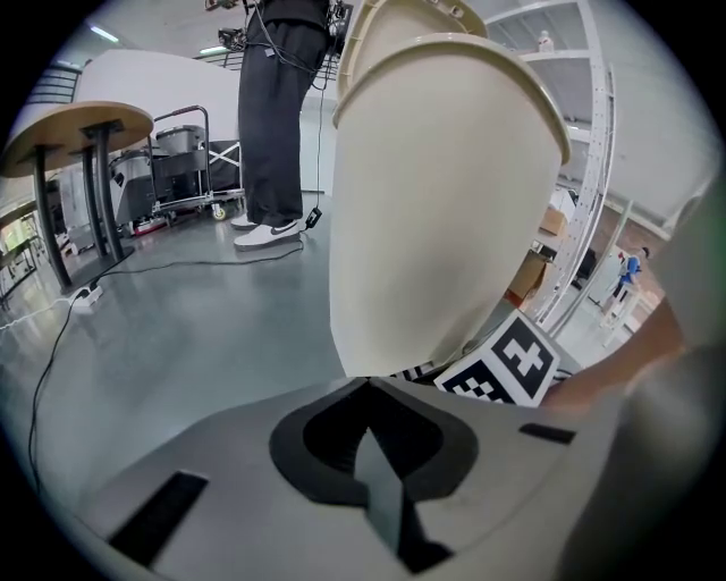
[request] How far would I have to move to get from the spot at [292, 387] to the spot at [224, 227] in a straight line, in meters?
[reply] 1.147 meters
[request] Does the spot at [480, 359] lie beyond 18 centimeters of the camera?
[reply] nope
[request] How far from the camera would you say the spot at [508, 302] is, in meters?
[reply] 0.583 meters
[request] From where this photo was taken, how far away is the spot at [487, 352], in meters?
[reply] 0.110 meters
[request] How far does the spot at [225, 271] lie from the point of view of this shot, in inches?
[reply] 18.8 inches
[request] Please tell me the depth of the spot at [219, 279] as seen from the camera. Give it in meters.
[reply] 0.437 meters
